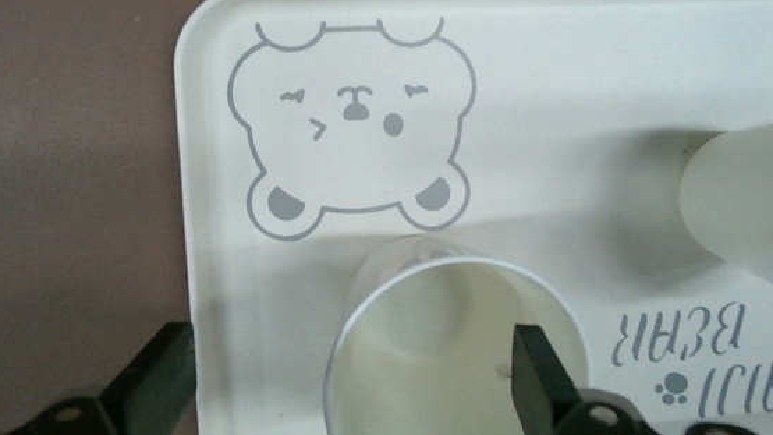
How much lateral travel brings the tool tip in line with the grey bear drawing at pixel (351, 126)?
It's 0.005 meters left.

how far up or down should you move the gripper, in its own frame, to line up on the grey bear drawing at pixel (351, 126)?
0.066 meters up.

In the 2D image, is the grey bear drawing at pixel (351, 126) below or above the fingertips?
The grey bear drawing at pixel (351, 126) appears above the fingertips in the 2D image.

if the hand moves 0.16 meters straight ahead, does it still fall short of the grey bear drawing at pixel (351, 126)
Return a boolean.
false

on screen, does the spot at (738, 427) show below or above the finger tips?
In the photo, the spot at (738, 427) is below the finger tips.

